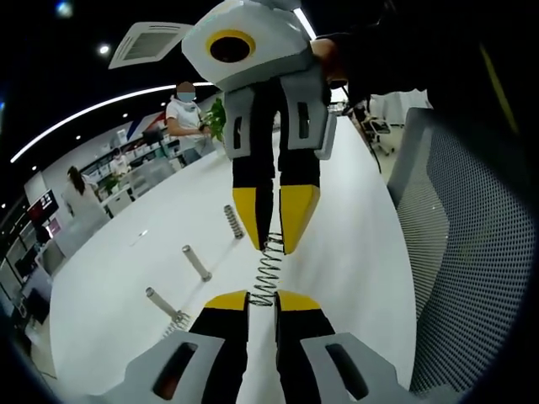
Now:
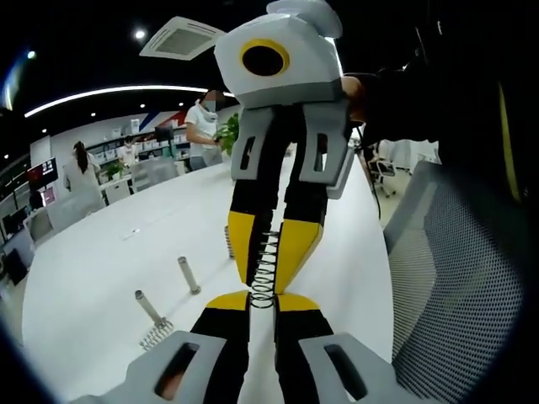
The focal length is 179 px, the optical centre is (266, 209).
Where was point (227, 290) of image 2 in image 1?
[237, 270]
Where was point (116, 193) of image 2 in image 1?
[118, 204]
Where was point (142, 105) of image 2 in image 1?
[125, 115]
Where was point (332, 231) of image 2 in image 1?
[334, 192]
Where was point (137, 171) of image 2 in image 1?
[134, 178]
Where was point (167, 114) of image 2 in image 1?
[151, 116]
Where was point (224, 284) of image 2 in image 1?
[234, 266]
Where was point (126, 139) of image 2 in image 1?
[115, 152]
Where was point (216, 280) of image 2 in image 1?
[224, 263]
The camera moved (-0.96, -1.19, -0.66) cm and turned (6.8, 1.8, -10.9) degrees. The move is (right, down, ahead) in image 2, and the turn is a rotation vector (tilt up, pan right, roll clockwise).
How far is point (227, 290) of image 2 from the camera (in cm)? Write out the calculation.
Same point in image 1: (237, 270)
Lens distortion: too large to triangulate
Estimated depth ≈ 21.7 cm
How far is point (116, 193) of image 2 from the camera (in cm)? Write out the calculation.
Same point in image 1: (118, 204)
Lens distortion: too large to triangulate
Estimated depth ≈ 202.9 cm
